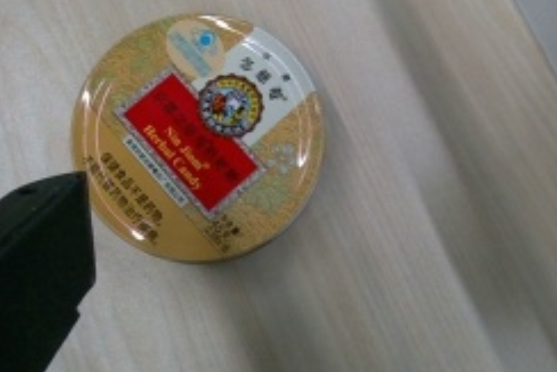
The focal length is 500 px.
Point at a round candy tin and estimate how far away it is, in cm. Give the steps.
Position in the image: (199, 135)
Endpoints: (74, 139), (323, 139)
Size in pixels = 323 − 74 = 249 px
Real size ≈ 6.7 cm
Depth = focal length × real size ÷ size in pixels = 500 × 6.7 ÷ 249 = 13.5 cm
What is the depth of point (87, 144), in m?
0.133
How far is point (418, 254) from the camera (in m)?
0.156
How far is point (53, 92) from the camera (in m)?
0.161
